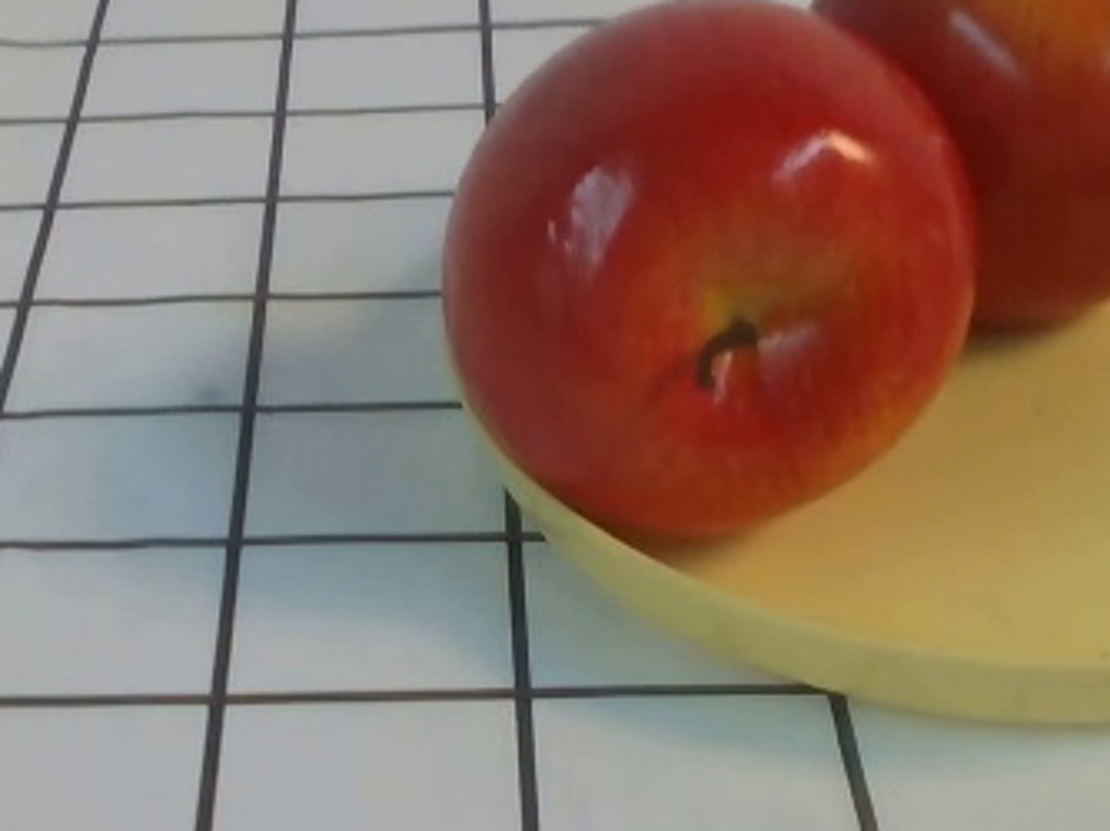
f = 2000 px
A grasp on the apple at <709, 244> requires a jaw opening of about 8.1 cm.
The range from the camera to the apple at <709, 244> is 28.8 cm.
